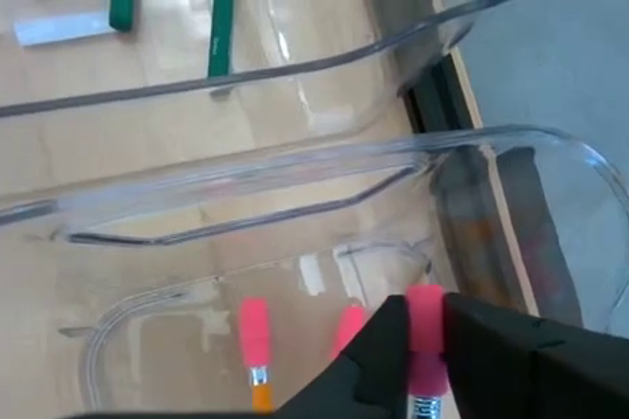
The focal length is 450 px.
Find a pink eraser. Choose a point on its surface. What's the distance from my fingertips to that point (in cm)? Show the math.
Where the fingertips would meet: at (423, 320), depth ≈ 10.9 cm
Pink eraser: at (254, 307), depth ≈ 17.6 cm
Ahead = object depth - fingertip depth = 17.6 - 10.9 = 6.7 cm
Right of the fingertips ≈ -6.0 cm
Down from the fingertips ≈ 0.6 cm
Total distance = √(ahead² + right² + down²) = √(6.7² + (-6.0)² + 0.6²) = 9.0 cm
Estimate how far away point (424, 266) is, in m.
0.20
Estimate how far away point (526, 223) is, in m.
0.21
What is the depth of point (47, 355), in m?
0.16
